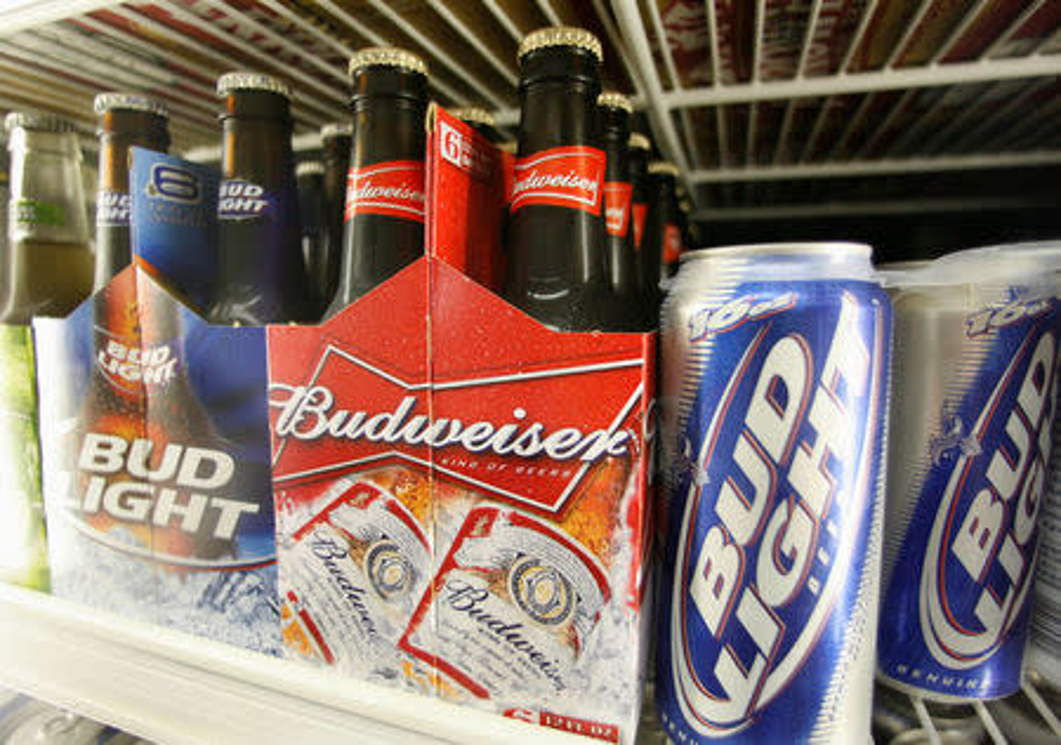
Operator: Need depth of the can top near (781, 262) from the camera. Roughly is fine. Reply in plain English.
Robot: Maybe 207 millimeters.
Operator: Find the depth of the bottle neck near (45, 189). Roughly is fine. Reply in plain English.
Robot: The camera is 334 millimeters from the bottle neck near (45, 189).
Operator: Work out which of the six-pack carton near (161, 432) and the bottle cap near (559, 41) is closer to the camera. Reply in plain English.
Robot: It looks like the bottle cap is nearer.
